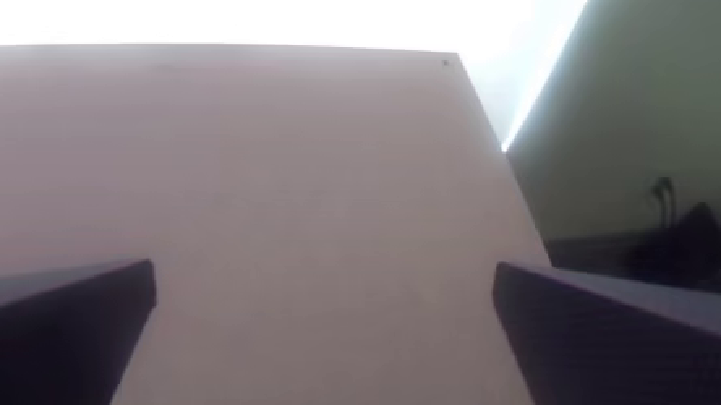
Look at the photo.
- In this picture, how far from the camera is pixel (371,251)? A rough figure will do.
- Roughly 425 mm.
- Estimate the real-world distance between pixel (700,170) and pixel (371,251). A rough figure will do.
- Roughly 1274 mm.
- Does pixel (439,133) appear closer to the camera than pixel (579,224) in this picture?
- Yes.
